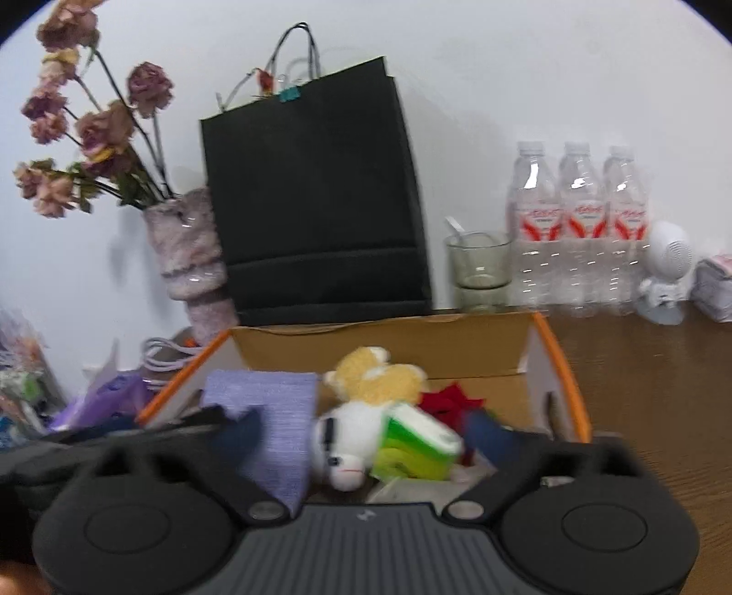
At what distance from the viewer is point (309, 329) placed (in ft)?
1.146

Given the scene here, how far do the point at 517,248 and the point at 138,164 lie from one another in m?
0.506

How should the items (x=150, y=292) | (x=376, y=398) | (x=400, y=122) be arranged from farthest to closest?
(x=150, y=292) > (x=400, y=122) > (x=376, y=398)

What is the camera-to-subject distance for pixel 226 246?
404 mm

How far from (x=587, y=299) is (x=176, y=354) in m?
0.636

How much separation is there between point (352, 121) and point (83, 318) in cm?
102.3

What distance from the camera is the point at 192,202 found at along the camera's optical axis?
403 millimetres

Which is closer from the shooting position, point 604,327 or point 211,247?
point 604,327

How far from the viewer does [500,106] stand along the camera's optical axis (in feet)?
1.106

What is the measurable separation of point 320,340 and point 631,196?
1.368ft

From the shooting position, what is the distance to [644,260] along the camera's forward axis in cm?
33.6

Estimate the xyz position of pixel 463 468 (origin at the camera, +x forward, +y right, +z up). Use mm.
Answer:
(196, 61, -87)

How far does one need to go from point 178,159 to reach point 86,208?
191 millimetres

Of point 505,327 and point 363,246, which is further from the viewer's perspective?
point 363,246

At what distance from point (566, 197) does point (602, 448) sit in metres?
0.368

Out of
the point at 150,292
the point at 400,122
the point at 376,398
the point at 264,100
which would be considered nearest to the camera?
the point at 376,398

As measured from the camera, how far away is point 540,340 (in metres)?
0.265

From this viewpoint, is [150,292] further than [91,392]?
Yes

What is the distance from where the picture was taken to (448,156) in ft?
1.283

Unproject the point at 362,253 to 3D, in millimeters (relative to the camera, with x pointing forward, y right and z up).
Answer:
(364, -4, 84)

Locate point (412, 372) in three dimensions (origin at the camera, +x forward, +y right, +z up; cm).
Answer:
(26.5, 3.6, -3.3)

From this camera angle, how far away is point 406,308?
0.379 m

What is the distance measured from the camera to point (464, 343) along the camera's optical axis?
1.025ft
